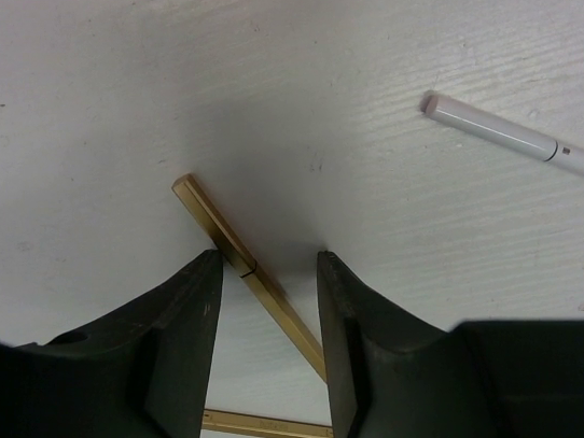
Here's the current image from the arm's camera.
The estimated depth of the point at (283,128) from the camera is 128 mm.
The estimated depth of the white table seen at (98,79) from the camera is 120 mm.
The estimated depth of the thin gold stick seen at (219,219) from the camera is 142 mm.
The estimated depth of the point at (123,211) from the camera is 142 mm.
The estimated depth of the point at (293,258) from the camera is 152 mm.
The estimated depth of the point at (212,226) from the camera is 142 mm.
